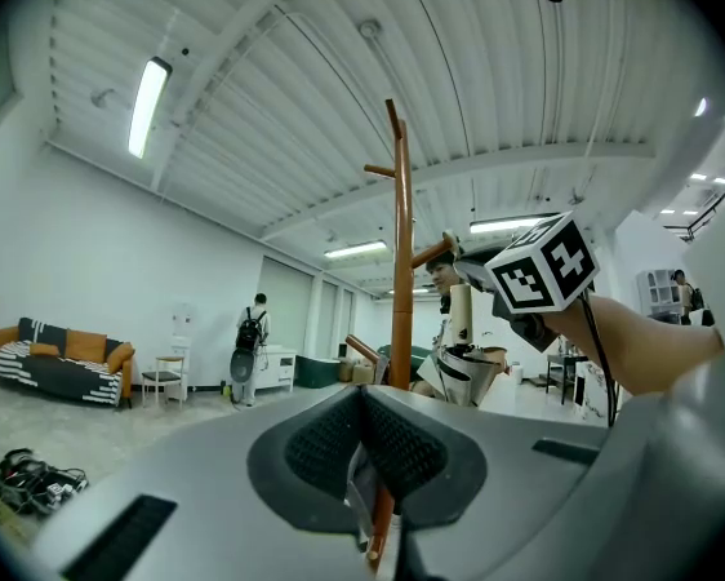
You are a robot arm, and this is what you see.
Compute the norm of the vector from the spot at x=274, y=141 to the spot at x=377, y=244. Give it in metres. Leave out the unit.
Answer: 2.27
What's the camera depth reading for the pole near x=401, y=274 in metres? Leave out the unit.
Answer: 0.36
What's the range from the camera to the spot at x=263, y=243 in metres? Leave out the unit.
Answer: 4.19
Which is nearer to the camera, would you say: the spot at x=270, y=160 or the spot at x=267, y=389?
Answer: spot at x=270, y=160
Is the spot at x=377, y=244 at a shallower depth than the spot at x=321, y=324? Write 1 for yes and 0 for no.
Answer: 1
